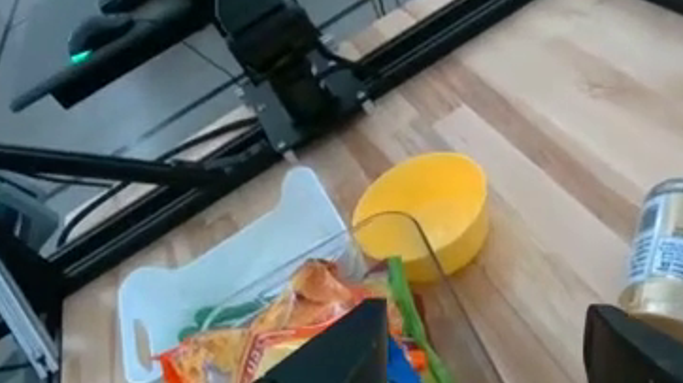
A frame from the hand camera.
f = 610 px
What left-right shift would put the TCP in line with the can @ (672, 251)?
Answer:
136 millimetres right
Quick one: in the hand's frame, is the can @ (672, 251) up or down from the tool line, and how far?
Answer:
92 millimetres down
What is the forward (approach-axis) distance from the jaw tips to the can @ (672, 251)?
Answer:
around 249 millimetres
